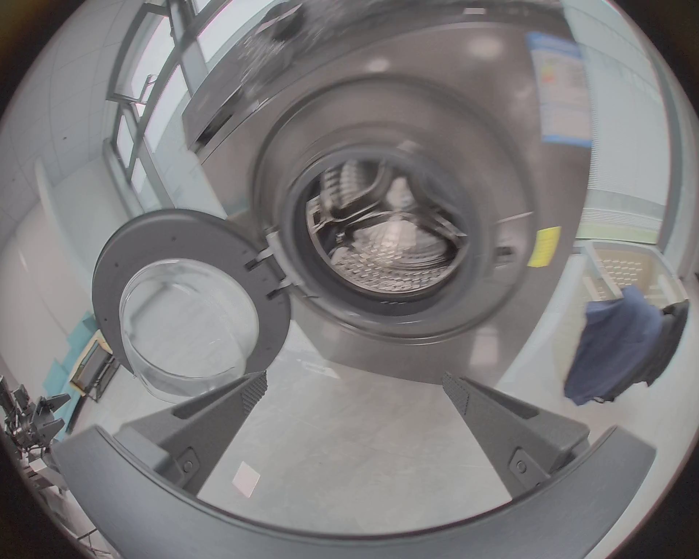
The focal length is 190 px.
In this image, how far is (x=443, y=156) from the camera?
163 mm

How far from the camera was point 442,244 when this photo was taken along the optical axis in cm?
52.7

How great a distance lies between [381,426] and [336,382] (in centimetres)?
21.8

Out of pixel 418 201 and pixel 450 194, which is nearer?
pixel 450 194

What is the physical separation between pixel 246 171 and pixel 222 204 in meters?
0.12

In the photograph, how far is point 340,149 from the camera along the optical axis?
0.635ft

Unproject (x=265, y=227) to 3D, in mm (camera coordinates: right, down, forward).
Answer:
(-158, -97, 331)

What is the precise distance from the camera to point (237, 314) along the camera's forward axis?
320mm

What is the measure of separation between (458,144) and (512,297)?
222 millimetres

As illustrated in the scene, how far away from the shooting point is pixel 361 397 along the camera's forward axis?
54.8 cm

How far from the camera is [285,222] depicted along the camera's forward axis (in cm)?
30.3

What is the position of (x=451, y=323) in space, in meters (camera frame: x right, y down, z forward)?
(0.185, 0.081, 0.313)

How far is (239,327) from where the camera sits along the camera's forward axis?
32.5 cm

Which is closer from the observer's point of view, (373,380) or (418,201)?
(418,201)

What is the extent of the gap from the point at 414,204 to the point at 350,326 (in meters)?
0.36

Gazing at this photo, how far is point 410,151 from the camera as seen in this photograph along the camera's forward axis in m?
0.17

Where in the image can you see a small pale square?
(247, 478)

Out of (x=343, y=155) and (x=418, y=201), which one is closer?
(x=343, y=155)
